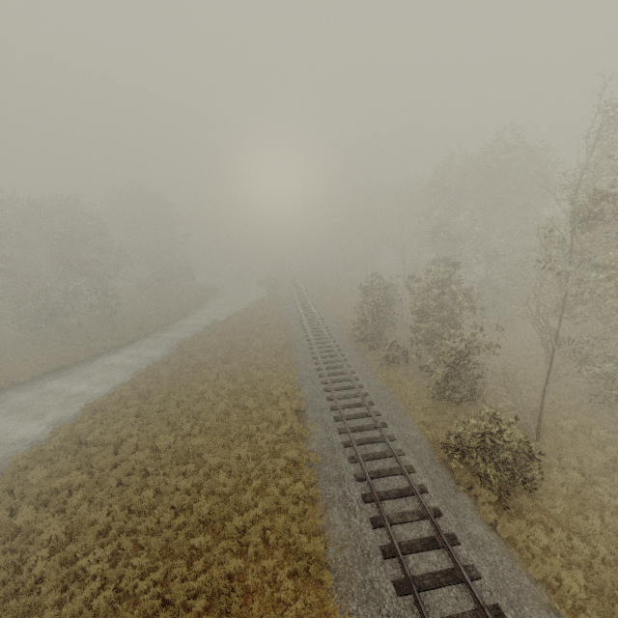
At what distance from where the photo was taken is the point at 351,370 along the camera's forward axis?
2142 cm

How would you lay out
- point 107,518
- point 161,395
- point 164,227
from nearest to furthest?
point 107,518 < point 161,395 < point 164,227

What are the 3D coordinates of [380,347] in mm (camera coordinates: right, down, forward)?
(6039, 3202, 25938)

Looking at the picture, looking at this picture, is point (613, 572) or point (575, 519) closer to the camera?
point (613, 572)

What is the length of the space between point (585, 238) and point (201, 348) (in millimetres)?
27511

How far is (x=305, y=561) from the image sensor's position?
995 cm

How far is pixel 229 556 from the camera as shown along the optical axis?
10.1m

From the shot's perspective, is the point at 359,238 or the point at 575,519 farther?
the point at 359,238

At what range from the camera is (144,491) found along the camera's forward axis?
42.6ft

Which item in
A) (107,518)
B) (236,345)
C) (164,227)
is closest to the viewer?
(107,518)

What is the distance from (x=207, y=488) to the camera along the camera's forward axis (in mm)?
13031

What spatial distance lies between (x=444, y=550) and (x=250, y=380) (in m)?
15.1

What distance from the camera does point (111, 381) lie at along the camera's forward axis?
23.7 meters

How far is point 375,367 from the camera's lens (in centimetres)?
2195

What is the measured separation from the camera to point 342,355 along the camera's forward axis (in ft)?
78.4

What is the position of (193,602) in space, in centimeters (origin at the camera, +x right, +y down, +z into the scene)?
(-338, 857, 904)

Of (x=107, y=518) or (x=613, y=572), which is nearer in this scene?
(x=613, y=572)

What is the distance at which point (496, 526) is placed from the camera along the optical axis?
1070 centimetres

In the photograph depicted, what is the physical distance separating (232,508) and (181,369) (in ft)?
49.1
